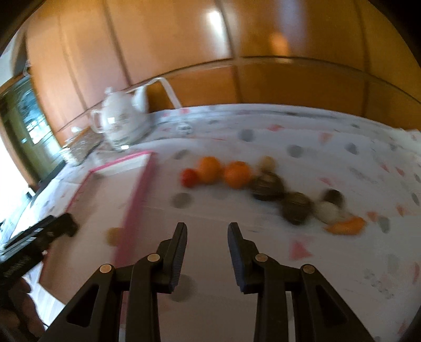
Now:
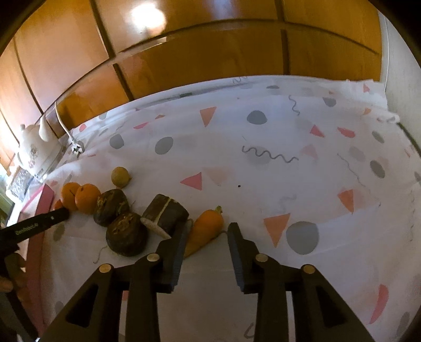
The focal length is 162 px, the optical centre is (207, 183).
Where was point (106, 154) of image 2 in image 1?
[237, 143]
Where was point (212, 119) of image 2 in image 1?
[326, 142]
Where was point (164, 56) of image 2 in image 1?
[280, 76]
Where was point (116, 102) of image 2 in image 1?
[224, 99]
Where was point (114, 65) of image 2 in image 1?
[233, 66]
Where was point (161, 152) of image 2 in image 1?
[294, 155]
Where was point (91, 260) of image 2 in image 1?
[246, 229]
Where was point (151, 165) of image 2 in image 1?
[290, 163]
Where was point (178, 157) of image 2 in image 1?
[310, 162]
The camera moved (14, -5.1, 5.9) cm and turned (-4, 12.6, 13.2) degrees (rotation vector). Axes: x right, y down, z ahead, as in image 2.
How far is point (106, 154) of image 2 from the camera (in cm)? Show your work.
Match in image 1: (237, 143)
Lens distortion: too large to triangulate
Depth by eye: about 23.5 cm
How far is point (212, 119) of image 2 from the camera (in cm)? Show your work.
Match in image 1: (326, 142)
Lens distortion: too large to triangulate
Depth by eye: about 21.7 cm
